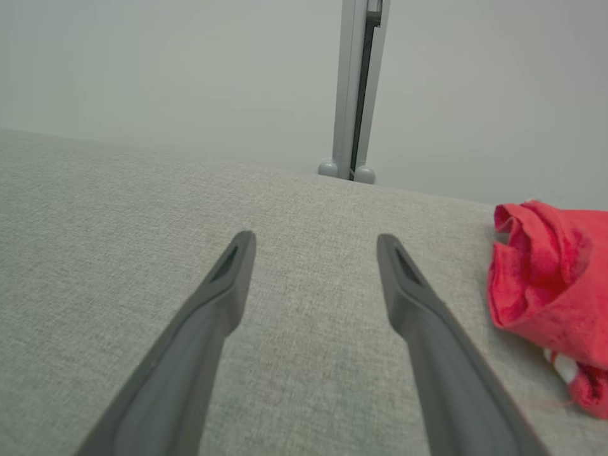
The grey metal post at x=357, y=88 lies at roughly 49.4 cm from the camera.
The straight-line distance between the grey metal post at x=357, y=88 and the spot at x=326, y=199 is 32.1 cm.
The segment joining the spot at x=244, y=101 and the spot at x=202, y=373 has a length of 56.3 cm.
The camera is separated from the spot at x=374, y=212 by 24.0 cm.
Looking through the camera, the spot at x=326, y=199 is about 25.5 cm away.
